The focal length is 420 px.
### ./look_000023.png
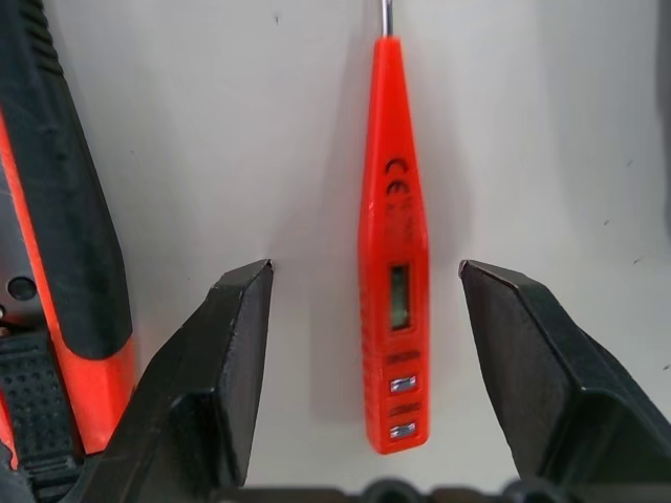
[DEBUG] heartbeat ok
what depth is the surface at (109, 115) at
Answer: 0.089 m
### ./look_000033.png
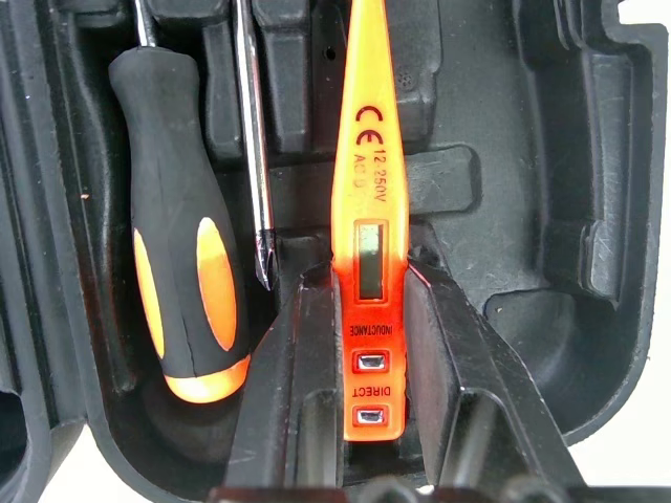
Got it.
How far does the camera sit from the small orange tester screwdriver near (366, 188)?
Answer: 0.088 m
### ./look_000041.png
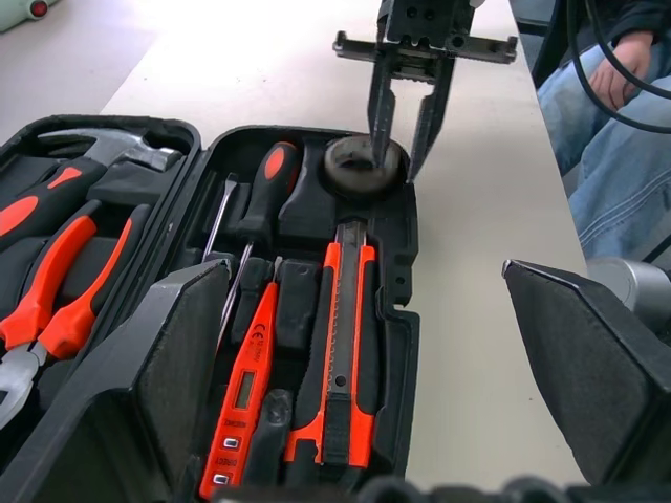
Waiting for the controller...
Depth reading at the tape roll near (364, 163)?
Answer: 0.269 m
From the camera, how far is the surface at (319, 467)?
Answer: 0.177 m
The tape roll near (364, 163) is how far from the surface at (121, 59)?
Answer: 0.315 m
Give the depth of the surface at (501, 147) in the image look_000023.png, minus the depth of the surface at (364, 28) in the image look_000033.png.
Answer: 0.021 m
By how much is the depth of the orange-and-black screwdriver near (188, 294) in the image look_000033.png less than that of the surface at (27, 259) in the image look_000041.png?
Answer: 0.139 m
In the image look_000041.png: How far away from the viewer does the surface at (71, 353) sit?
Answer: 0.202 m
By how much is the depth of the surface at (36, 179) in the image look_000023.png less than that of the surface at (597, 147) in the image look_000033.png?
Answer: 0.024 m
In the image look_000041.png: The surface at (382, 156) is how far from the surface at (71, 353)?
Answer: 0.203 m
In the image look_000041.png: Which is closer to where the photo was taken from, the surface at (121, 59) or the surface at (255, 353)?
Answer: the surface at (255, 353)
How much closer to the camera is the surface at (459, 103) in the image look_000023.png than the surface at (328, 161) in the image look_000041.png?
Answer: 0.173 m
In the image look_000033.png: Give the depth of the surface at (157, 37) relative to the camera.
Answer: 0.095 m
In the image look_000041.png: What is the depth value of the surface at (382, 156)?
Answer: 0.263 m
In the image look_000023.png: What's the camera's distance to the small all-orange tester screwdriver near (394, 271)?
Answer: 0.102 m
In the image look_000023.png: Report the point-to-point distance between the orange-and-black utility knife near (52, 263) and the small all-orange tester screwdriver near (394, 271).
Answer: 0.074 m
